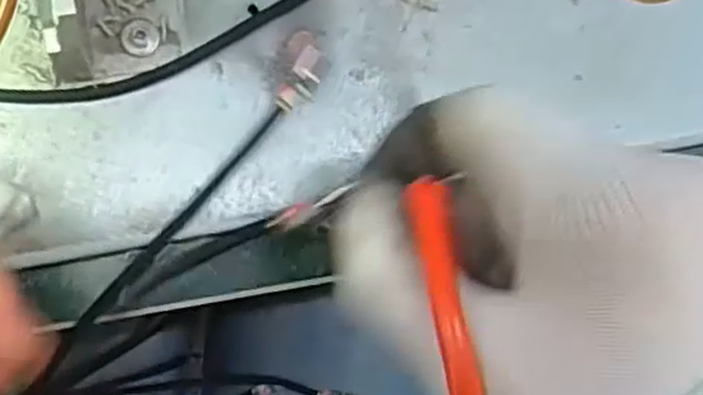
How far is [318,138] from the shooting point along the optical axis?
26.5 centimetres

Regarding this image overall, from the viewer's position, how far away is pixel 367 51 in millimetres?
274

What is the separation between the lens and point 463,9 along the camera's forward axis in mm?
283

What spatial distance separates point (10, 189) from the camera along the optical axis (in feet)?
0.570

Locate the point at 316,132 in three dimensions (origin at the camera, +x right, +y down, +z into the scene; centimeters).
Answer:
(-1.2, -2.2, 26.5)

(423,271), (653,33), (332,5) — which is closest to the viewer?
(423,271)

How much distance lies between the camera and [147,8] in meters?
0.255

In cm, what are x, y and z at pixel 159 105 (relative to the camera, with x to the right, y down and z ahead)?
(-6.3, -3.0, 25.5)

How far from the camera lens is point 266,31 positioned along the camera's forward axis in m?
0.265

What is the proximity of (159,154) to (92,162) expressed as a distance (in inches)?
0.84

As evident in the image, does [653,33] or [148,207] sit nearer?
[148,207]

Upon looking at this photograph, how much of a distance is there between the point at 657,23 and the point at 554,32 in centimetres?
4.3

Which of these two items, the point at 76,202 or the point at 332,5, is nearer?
the point at 76,202

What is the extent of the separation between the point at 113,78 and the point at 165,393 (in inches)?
10.74

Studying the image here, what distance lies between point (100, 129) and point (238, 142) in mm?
45

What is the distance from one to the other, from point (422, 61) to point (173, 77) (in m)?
0.087

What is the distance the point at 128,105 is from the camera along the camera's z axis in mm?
252

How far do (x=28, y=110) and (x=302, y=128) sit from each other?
0.089 m

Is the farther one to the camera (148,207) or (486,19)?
(486,19)

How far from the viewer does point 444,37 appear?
281 mm

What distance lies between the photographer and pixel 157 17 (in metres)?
0.256

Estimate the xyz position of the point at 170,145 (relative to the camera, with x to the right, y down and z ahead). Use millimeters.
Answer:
(-59, -17, 254)

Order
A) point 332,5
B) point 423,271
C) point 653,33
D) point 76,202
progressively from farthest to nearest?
1. point 653,33
2. point 332,5
3. point 76,202
4. point 423,271
